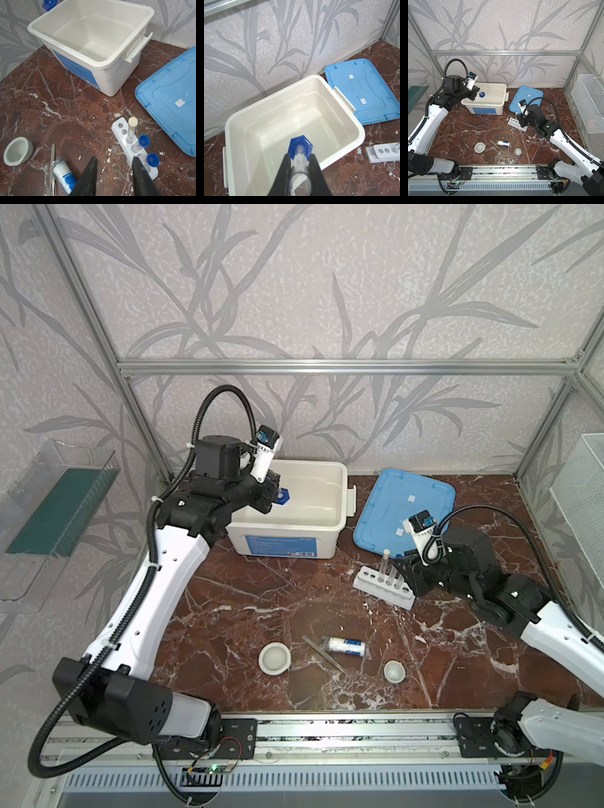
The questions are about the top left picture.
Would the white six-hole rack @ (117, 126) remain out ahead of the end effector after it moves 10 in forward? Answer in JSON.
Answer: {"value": false}
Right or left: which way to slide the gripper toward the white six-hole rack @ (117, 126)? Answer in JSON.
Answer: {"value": "right"}
